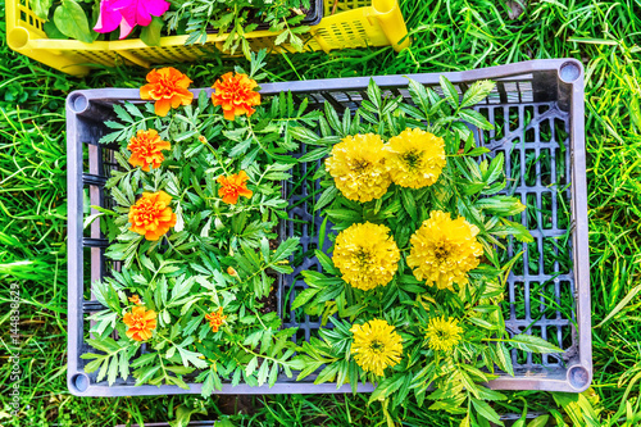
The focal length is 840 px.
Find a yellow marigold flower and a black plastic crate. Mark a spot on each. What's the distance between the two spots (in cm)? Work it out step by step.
Yellow marigold flower: at (444, 250), depth ≈ 83.6 cm
Black plastic crate: at (521, 136), depth ≈ 107.6 cm
Gap in the image plane ≈ 19.1 cm
Depth gap = 107.6 − 83.6 = 24.0 cm
Total distance = √(gap in the image plane² + depth gap²) = √(19.1² + 24.0²) = 30.7 cm
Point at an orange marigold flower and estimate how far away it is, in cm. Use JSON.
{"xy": [167, 89], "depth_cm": 97.1}
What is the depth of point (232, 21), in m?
1.06
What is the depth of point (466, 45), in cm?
115.1
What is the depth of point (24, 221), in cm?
122.7
